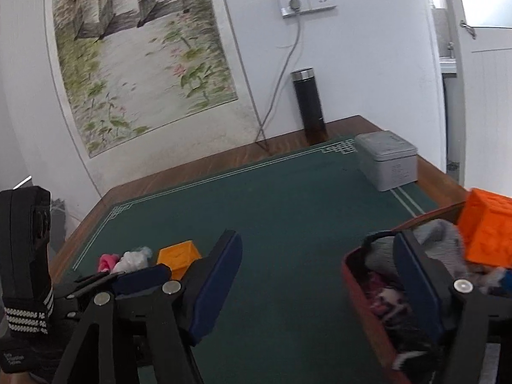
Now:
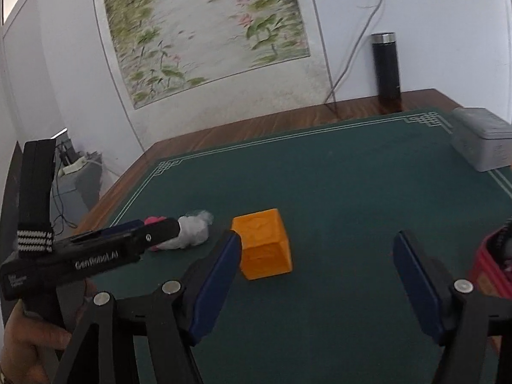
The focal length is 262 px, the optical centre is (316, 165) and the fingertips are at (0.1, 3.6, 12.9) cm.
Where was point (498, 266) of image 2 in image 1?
[356, 278]
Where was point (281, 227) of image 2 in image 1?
[194, 254]
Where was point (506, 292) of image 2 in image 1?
[360, 301]
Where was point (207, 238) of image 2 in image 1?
[146, 267]
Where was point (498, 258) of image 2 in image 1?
[359, 271]
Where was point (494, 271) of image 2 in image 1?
[352, 282]
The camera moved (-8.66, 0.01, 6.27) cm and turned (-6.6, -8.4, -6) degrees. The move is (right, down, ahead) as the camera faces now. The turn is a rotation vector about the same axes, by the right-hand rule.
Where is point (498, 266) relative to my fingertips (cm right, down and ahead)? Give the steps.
In image 1: (356, 278)
Lens distortion: too large to triangulate
Depth by eye ≈ 17.0 cm
Right of the camera ≈ 15.5 cm
Down from the camera ≈ 8.6 cm
From the fingertips = (right, down, depth) - fingertips = (15.5, 8.6, 17.0) - (0.1, 3.6, 12.9) = (15.4, 5.0, 4.1) cm
Would closing now pinch that exact spot? no
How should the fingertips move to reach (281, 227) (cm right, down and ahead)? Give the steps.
In image 1: (194, 254)
Lens distortion: too large to triangulate
Depth by eye ≈ 28.2 cm
Right of the camera ≈ -3.8 cm
Down from the camera ≈ 6.9 cm
From the fingertips = (right, down, depth) - fingertips = (-3.8, 6.9, 28.2) - (0.1, 3.6, 12.9) = (-3.9, 3.3, 15.3) cm
Would closing now pinch that exact spot? no
